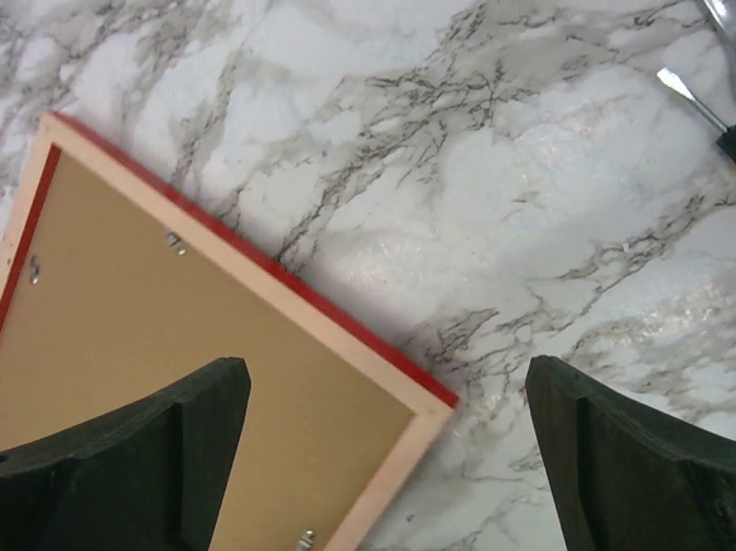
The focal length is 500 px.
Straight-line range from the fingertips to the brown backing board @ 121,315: 29.0 cm.
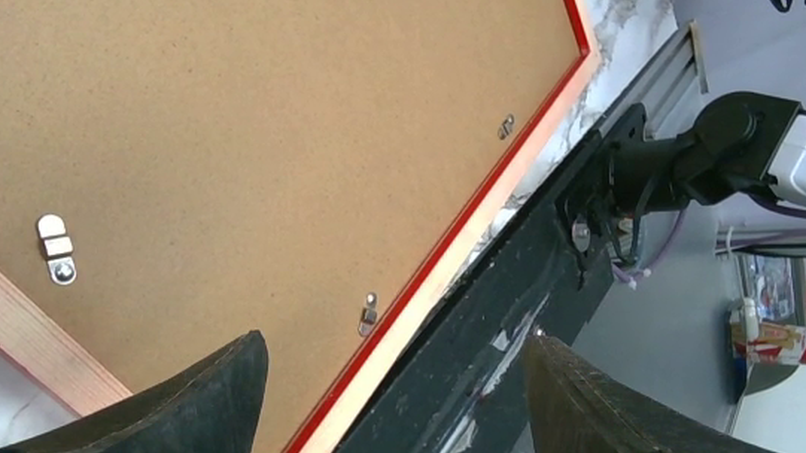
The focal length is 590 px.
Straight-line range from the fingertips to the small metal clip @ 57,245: 12.3 cm.
